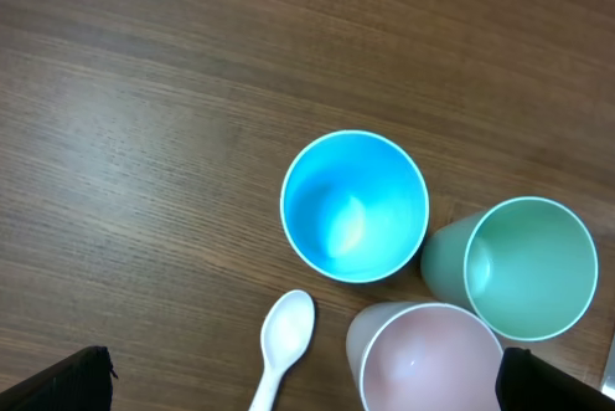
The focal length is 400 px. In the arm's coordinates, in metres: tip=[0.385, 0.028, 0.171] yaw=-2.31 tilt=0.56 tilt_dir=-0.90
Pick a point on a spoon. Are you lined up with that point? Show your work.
Spoon: at (288, 327)
Spot straight below the gripper: (278, 300)
Error right in the image: about 0.008 m
Error up in the image: about -0.017 m
Image right, in the arm's axes = (cos(yaw), sin(yaw)) = (cos(-2.31), sin(-2.31)) = (-0.674, -0.739)
Image up, in the arm's axes = (-sin(yaw), cos(yaw)) = (0.739, -0.674)
Move = error right * image right + error up * image up = 0.008 * (-0.674, -0.739) + (-0.017) * (0.739, -0.674) = (-0.018, 0.006) m
Target = tip + move = (0.385, 0.028) + (-0.018, 0.006) = (0.367, 0.034) m
Distance to move = sqrt((-0.018)^2 + 0.006^2) = 0.019 m
Lined up (within 0.02 m)? 0.019 < 0.02, so yes
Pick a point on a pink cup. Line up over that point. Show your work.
Pink cup: at (396, 347)
Spot straight below the gripper: (278, 300)
Error right in the image: about 0.083 m
Error up in the image: about -0.031 m
Image right, in the arm's axes = (cos(yaw), sin(yaw)) = (cos(-2.31), sin(-2.31)) = (-0.674, -0.739)
Image up, in the arm's axes = (-sin(yaw), cos(yaw)) = (0.739, -0.674)
Move = error right * image right + error up * image up = 0.083 * (-0.674, -0.739) + (-0.031) * (0.739, -0.674) = (-0.079, -0.040) m
Target = tip + move = (0.385, 0.028) + (-0.079, -0.040) = (0.306, -0.012) m
Distance to move = sqrt((-0.079)^2 + (-0.040)^2) = 0.089 m
Lined up before moving (within 0.02 m)? 0.089 >= 0.02, so no
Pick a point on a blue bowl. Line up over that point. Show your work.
Blue bowl: at (353, 190)
Spot straight below the gripper: (278, 300)
Error right in the image: about 0.051 m
Error up in the image: about 0.075 m
Image right, in the arm's axes = (cos(yaw), sin(yaw)) = (cos(-2.31), sin(-2.31)) = (-0.674, -0.739)
Image up, in the arm's axes = (-sin(yaw), cos(yaw)) = (0.739, -0.674)
Move = error right * image right + error up * image up = 0.051 * (-0.674, -0.739) + 0.075 * (0.739, -0.674) = (0.021, -0.088) m
Target = tip + move = (0.385, 0.028) + (0.021, -0.088) = (0.406, -0.060) m
Distance to move = sqrt(0.021^2 + (-0.088)^2) = 0.090 m
Lined up before moving (within 0.02 m)? 0.090 >= 0.02, so no
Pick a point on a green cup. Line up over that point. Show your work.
Green cup: at (511, 260)
Spot straight below the gripper: (278, 300)
Error right in the image: about 0.159 m
Error up in the image: about 0.029 m
Image right, in the arm's axes = (cos(yaw), sin(yaw)) = (cos(-2.31), sin(-2.31)) = (-0.674, -0.739)
Image up, in the arm's axes = (-sin(yaw), cos(yaw)) = (0.739, -0.674)
Move = error right * image right + error up * image up = 0.159 * (-0.674, -0.739) + 0.029 * (0.739, -0.674) = (-0.086, -0.137) m
Target = tip + move = (0.385, 0.028) + (-0.086, -0.137) = (0.299, -0.109) m
Distance to move = sqrt((-0.086)^2 + (-0.137)^2) = 0.162 m
Lined up before moving (within 0.02 m)? 0.162 >= 0.02, so no
